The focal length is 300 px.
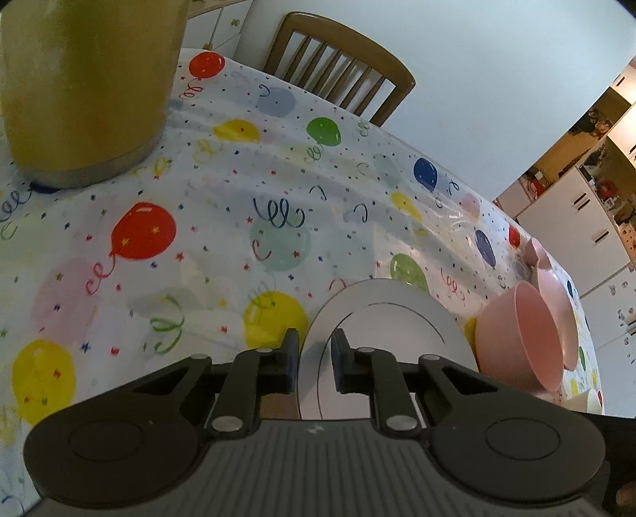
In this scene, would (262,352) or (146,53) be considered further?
(146,53)

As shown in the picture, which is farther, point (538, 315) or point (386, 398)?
point (538, 315)

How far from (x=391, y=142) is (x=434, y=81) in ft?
2.466

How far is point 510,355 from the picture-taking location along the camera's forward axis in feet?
0.632

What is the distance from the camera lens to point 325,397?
0.153 m

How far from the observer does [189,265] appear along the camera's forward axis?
0.158 metres

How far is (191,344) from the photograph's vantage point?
0.139m

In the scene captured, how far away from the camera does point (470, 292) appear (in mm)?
278

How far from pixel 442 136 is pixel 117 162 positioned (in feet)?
3.763

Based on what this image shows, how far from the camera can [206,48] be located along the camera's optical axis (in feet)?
1.697

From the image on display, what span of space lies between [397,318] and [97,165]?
22.7cm

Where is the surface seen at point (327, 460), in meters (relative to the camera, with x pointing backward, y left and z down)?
(-0.049, -0.003, 0.038)

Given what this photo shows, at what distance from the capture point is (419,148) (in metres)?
1.073

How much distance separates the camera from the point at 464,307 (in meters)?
0.261

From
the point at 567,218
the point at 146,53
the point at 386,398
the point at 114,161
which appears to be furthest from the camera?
the point at 567,218

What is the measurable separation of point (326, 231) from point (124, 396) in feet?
0.604

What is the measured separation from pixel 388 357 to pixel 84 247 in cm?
16.0

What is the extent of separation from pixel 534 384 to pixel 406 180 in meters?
0.255

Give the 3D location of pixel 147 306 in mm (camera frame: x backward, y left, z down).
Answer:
(-134, 85, 21)

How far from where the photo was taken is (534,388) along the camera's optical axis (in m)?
0.181

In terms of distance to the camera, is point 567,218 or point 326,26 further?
point 567,218

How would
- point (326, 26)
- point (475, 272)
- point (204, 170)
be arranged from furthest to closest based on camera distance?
1. point (326, 26)
2. point (475, 272)
3. point (204, 170)

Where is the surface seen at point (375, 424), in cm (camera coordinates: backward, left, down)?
(-6.0, -1.4, 3.6)
